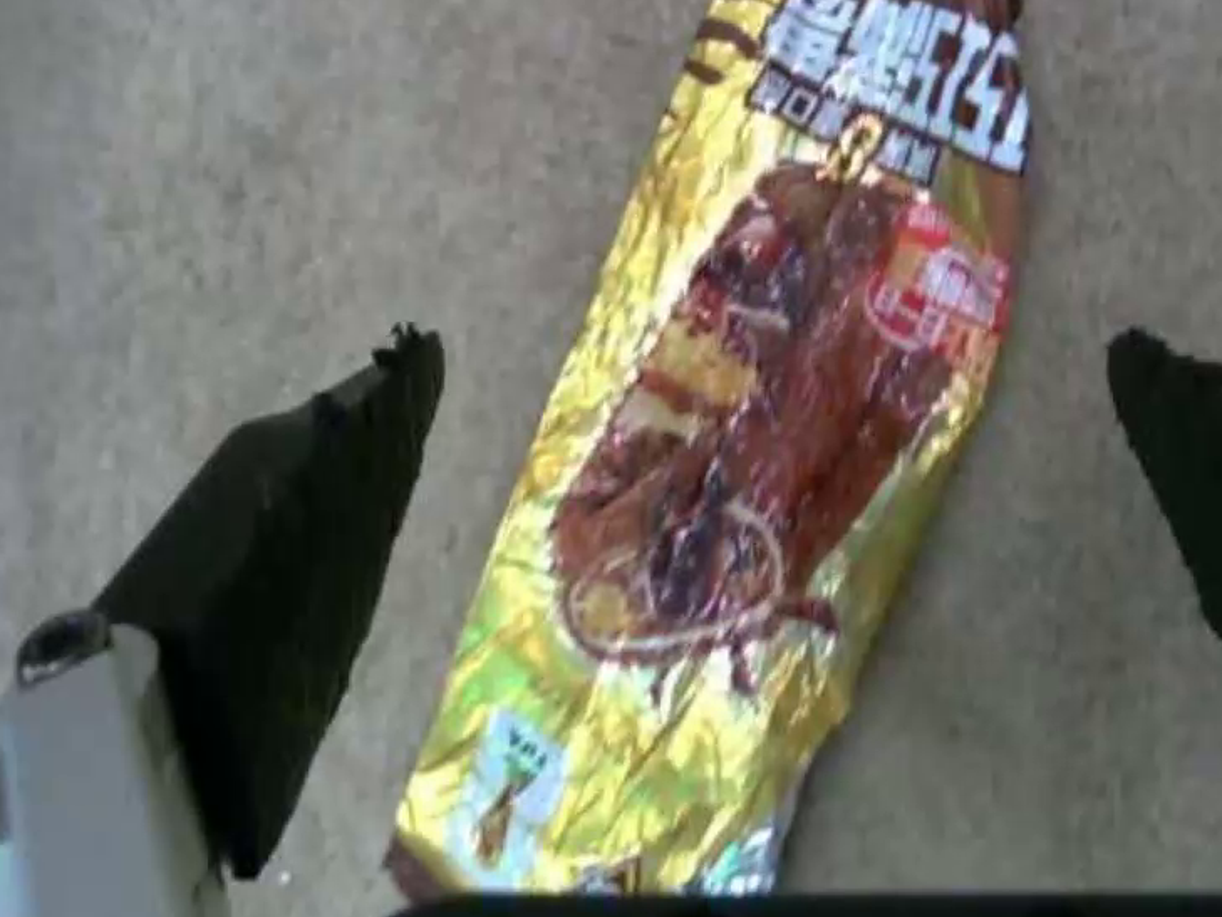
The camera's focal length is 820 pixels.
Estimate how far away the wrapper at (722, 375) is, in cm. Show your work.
Real size ≈ 7.3 cm
Endpoints: (584, 321), (952, 467)
Apparent size = sqrt((952 - 584)^2 + (467 - 321)^2) = 396 px
Depth = focal length * real size / apparent size = 820 * 7.3 / 396 = 15.1 cm
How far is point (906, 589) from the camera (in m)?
0.15
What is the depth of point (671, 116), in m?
0.16
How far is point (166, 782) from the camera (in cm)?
6.6
